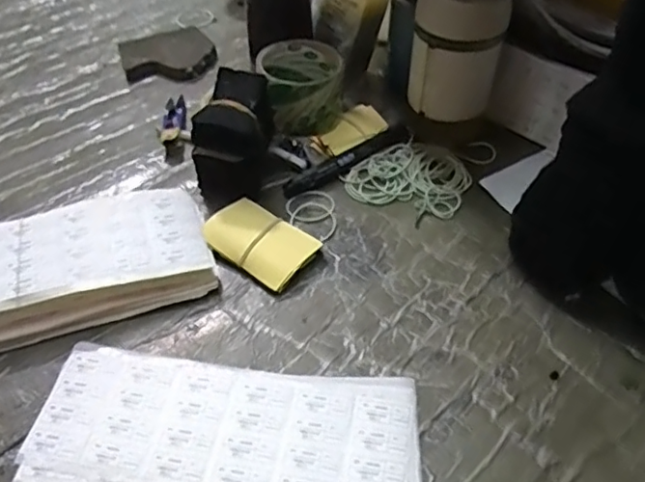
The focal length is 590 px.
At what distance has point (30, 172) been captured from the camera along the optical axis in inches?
22.93

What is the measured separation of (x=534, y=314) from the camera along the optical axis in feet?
1.530

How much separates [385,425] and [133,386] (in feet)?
0.599

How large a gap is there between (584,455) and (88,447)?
12.93 inches

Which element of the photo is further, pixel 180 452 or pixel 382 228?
pixel 382 228

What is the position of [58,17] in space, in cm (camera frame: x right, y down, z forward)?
(-35.2, -29.8, 78.8)

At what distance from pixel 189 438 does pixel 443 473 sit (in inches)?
6.68

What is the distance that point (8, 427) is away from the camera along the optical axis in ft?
1.327

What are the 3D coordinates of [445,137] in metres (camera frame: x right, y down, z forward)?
(0.128, -0.108, 0.613)

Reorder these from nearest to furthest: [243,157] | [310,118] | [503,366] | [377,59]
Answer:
[503,366] < [243,157] < [310,118] < [377,59]

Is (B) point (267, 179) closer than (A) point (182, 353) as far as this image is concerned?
No

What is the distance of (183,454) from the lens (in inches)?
15.39

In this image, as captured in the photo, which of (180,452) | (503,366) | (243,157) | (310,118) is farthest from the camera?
(310,118)

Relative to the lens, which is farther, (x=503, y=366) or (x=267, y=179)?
(x=267, y=179)

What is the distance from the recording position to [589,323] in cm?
46.0

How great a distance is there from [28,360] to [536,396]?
0.371 metres

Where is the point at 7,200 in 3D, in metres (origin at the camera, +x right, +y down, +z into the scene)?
(-0.294, -0.038, 0.553)

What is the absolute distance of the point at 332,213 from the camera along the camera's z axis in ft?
1.774

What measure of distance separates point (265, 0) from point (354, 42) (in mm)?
102

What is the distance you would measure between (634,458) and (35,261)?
44.9 cm

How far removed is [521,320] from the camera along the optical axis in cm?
46.3

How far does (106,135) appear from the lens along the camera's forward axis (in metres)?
0.624

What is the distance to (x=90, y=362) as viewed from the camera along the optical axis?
43.8cm
